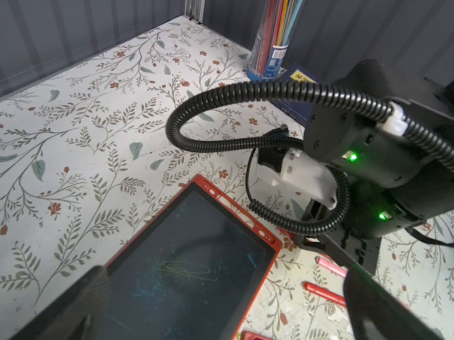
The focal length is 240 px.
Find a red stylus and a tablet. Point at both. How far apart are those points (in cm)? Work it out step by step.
Red stylus: pixel (309, 286), depth: about 28.2 cm
Tablet: pixel (187, 274), depth: about 26.4 cm
Offset in the image plane: about 14.2 cm
Depth offset = 28.2 - 26.4 = 1.8 cm
Distance = sqrt(offset in the image plane^2 + depth offset^2) = sqrt(14.2^2 + 1.8^2) = 14.3 cm
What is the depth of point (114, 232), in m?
0.28
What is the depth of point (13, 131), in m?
0.33
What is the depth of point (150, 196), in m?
0.32
